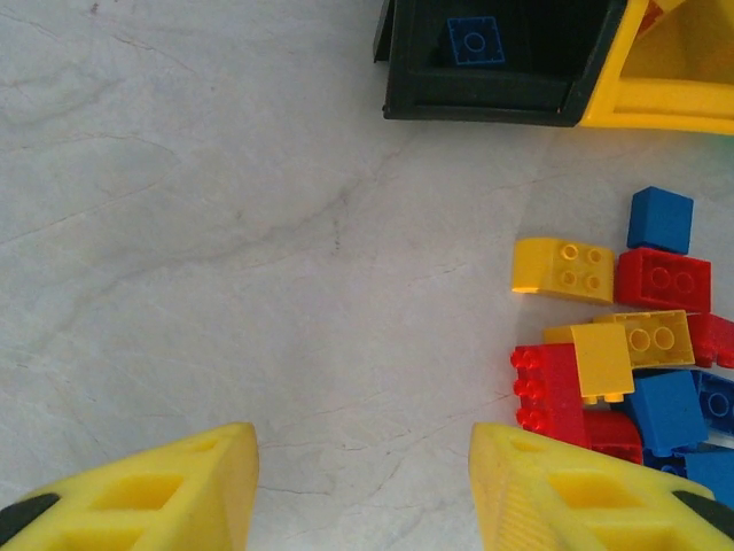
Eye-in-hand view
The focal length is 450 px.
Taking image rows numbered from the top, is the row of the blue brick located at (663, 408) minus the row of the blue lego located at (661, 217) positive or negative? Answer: positive
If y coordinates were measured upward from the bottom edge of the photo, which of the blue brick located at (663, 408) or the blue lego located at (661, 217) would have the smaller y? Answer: the blue brick
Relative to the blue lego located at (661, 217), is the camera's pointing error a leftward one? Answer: yes
